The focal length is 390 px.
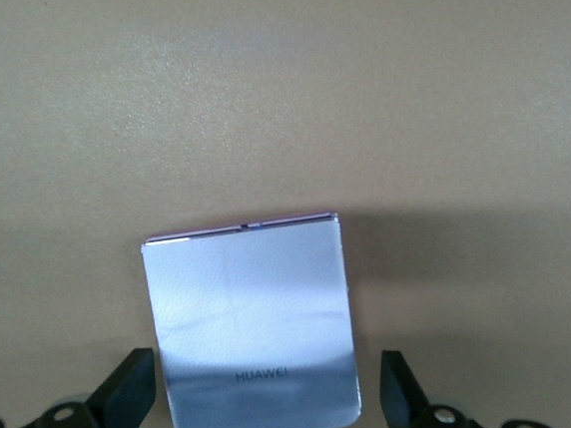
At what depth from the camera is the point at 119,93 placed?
0.491ft

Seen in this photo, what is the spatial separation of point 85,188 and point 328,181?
0.096 m

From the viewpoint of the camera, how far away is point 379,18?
0.148 meters

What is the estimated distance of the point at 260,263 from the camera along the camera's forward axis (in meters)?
0.138

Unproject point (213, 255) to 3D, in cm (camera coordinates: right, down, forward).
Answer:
(-2.5, 1.5, 13.7)

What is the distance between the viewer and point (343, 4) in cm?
14.7

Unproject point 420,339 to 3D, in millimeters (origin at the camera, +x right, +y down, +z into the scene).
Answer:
(56, 52, 158)

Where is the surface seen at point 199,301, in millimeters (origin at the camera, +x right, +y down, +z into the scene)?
(-31, 31, 138)

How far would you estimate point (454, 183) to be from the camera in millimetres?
152

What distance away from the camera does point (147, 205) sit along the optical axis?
6.03 inches

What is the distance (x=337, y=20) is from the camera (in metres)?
0.148

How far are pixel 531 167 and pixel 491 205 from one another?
22 millimetres

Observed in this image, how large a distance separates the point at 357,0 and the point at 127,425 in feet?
0.565

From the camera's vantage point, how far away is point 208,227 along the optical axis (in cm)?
15.1

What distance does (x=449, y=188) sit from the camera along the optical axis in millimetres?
152

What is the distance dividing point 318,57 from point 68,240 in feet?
0.401

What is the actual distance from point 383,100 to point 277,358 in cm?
10.6

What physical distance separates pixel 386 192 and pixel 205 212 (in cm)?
7.3
